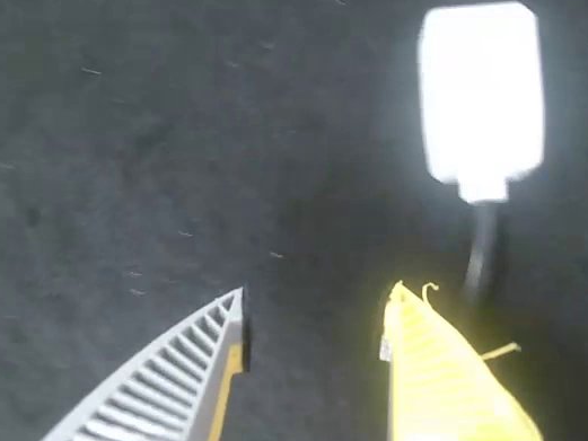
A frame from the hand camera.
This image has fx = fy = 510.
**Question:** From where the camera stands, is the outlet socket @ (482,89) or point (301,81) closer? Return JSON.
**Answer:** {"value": "outlet socket @ (482,89)"}

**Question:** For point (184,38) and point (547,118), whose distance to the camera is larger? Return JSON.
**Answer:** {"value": "point (184,38)"}

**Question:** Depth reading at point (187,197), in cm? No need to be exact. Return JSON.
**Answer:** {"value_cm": 18}

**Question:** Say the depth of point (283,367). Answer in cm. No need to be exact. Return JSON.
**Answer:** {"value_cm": 16}

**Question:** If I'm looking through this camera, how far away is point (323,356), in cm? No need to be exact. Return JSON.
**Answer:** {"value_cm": 16}

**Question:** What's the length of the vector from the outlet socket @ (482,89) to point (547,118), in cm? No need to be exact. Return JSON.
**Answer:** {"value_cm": 4}

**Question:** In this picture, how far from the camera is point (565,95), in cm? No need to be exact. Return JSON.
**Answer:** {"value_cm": 17}

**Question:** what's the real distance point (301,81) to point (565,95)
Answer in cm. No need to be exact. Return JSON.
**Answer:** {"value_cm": 9}

